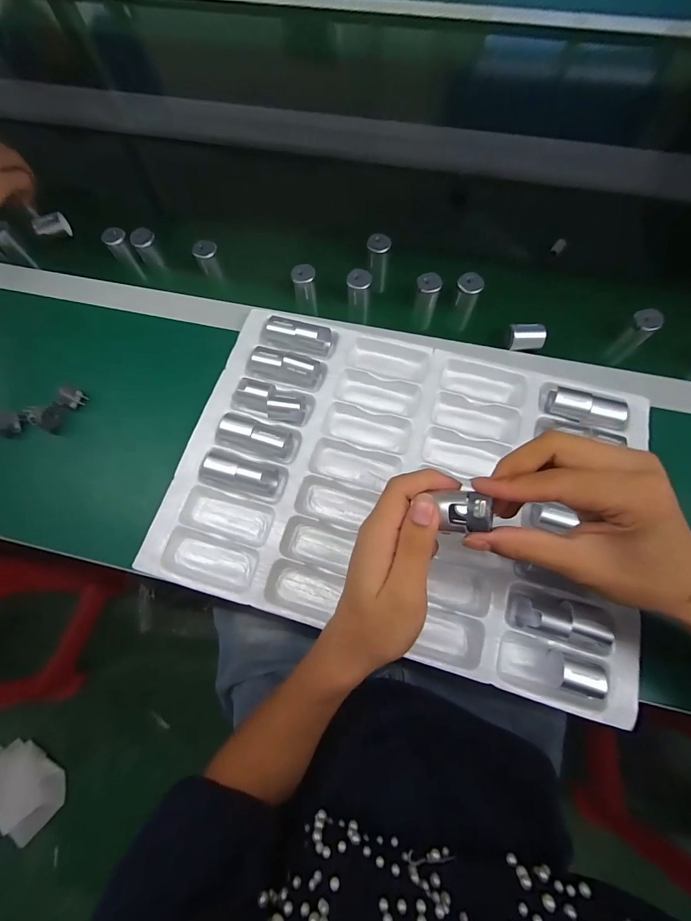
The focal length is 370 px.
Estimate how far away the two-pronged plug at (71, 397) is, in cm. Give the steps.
Edge pixels: (57, 392), (86, 404)
Actual span ≈ 3.7 cm
Span in the image = √((86 - 57)² + (404 - 392)²) = 31 px
Depth = focal length · actual span / span in the image = 370 · 3.7 / 31 = 44.2 cm
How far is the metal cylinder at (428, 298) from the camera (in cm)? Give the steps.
Edge pixels: (430, 272), (424, 331)
Actual span ≈ 7.7 cm
Span in the image = √((430 - 424)² + (331 - 272)²) = 59 px
Depth = focal length · actual span / span in the image = 370 · 7.7 / 59 = 48.3 cm
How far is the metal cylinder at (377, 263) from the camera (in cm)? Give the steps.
Edge pixels: (379, 233), (379, 293)
Actual span ≈ 8.1 cm
Span in the image = 293 - 233 = 60 px
Depth = focal length · actual span / span in the image = 370 · 8.1 / 60 = 50.0 cm
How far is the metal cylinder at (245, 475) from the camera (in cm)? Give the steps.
Edge pixels: (200, 467), (279, 485)
Actual span ≈ 8.3 cm
Span in the image = √((279 - 200)² + (485 - 467)²) = 81 px
Depth = focal length · actual span / span in the image = 370 · 8.3 / 81 = 37.9 cm
